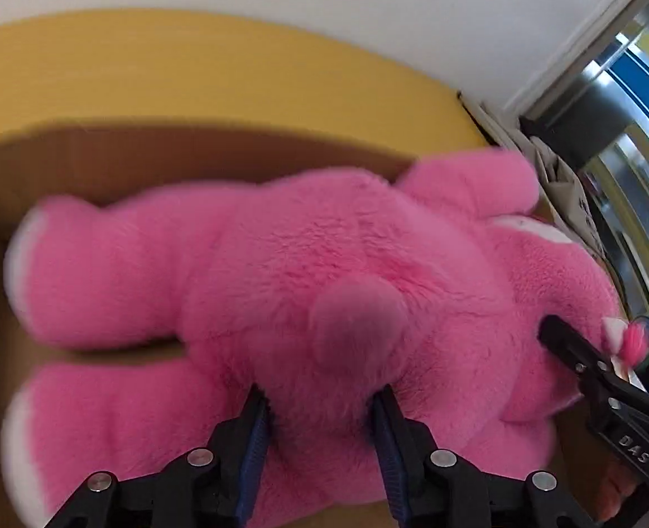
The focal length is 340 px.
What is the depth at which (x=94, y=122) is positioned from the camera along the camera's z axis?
0.112 meters

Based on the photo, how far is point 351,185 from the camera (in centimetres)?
11.5

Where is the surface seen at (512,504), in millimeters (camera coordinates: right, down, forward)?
(44, 53, 56)

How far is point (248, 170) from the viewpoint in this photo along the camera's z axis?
0.538 ft

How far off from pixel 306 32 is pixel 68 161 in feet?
1.752

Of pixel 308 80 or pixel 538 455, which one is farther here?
pixel 308 80

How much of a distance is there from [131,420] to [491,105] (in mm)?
792

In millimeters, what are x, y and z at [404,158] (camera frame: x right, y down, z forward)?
(47, -64, 195)

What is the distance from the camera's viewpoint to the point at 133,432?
9.0 cm

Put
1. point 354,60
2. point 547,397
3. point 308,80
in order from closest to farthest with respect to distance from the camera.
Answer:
point 547,397 → point 308,80 → point 354,60

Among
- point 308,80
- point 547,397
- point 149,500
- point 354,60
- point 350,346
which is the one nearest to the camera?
point 149,500

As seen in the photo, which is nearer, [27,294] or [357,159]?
[27,294]

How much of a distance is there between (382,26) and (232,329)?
2.090 feet

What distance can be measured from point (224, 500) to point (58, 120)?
0.501 feet

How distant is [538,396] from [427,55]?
0.669m

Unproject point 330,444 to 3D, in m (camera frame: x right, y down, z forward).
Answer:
(0.002, 0.059, 0.101)

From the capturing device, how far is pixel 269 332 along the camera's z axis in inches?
3.84

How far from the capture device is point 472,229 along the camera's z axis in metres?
0.174

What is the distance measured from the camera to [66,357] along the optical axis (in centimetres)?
12.7

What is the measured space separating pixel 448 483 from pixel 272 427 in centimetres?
6.0

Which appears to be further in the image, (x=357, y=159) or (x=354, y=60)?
(x=354, y=60)

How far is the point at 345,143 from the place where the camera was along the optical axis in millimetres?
172

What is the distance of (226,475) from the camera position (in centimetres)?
6.4
